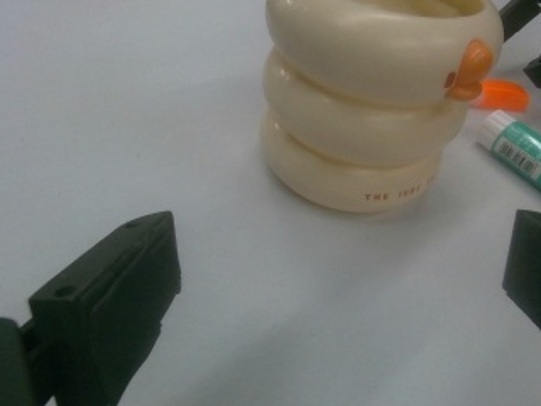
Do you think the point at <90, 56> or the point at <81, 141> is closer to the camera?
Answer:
the point at <81, 141>
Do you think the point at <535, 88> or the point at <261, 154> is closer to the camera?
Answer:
the point at <261, 154>
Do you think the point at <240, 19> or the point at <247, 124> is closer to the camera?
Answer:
the point at <247, 124>
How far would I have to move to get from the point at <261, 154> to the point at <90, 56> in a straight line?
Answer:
15.9 cm
